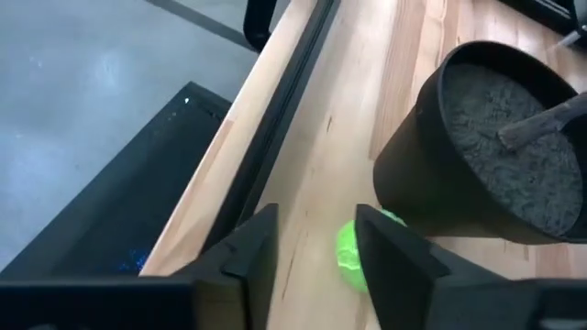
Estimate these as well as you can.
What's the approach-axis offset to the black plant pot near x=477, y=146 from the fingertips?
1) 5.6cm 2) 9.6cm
1)
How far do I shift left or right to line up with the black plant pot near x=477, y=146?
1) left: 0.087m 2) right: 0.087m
2)
